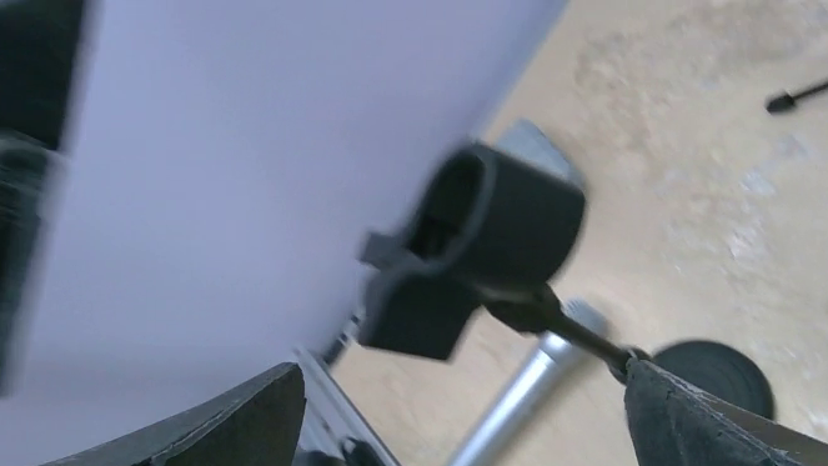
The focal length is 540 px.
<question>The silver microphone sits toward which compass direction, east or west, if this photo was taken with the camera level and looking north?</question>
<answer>east</answer>
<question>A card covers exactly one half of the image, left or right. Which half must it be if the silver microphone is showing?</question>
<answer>left</answer>
